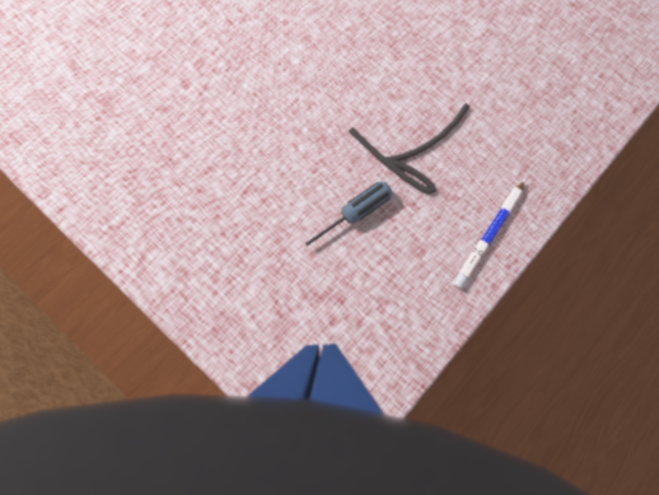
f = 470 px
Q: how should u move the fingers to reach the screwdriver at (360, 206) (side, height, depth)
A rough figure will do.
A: 1 centimeter to the right, then 0 centimeters up, then 30 centimeters forward
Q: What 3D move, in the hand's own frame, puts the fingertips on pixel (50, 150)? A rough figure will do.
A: 27 centimeters to the left, then 5 centimeters up, then 33 centimeters forward
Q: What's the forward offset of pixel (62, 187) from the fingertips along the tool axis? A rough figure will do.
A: approximately 32 centimeters
